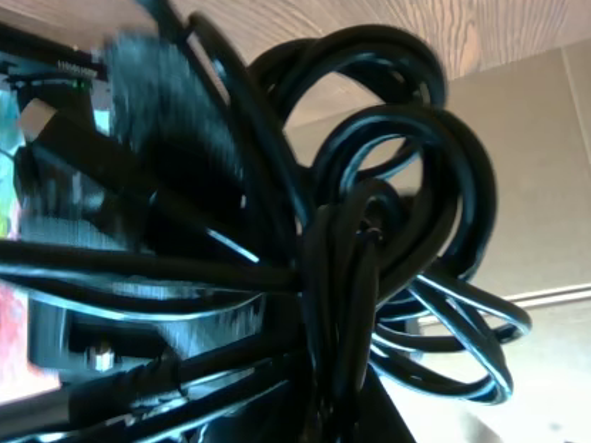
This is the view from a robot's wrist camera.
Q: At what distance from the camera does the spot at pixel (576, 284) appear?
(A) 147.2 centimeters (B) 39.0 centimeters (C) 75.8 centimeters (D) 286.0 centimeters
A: C
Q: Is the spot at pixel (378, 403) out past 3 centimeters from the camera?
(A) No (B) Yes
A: B
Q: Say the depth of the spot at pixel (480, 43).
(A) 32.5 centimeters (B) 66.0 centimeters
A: B
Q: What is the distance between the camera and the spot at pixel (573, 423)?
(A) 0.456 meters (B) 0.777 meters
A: B
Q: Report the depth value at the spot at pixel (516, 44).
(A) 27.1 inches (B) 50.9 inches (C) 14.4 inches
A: A
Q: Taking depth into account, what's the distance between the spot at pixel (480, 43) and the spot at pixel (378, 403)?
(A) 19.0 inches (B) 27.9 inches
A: B
